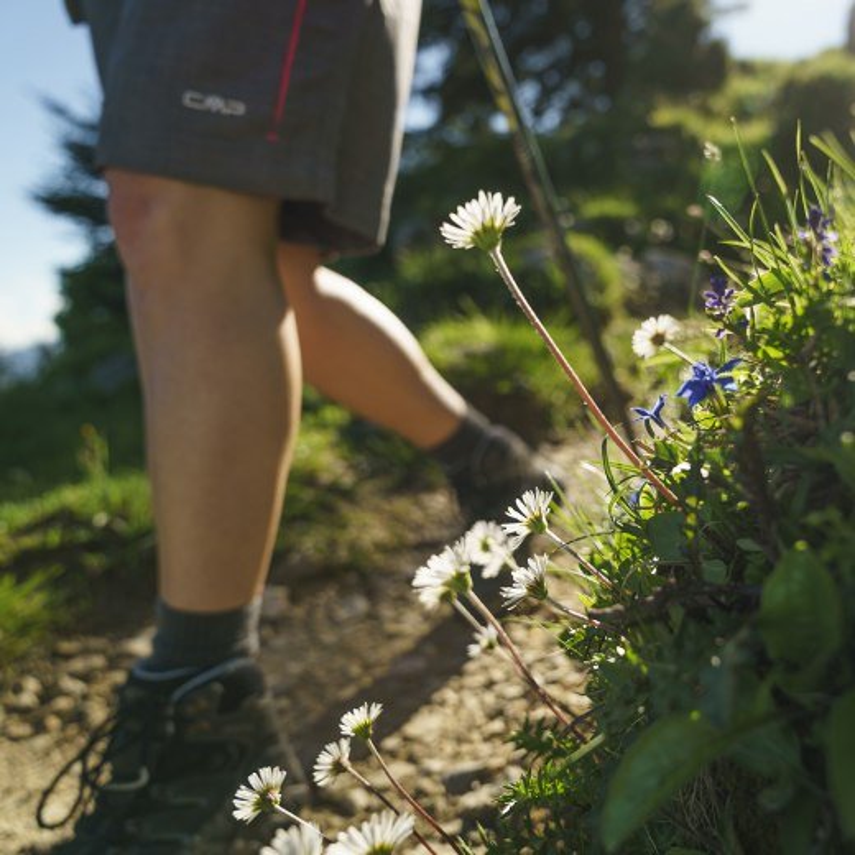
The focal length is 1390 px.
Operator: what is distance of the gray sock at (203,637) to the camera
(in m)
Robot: 1.22 meters
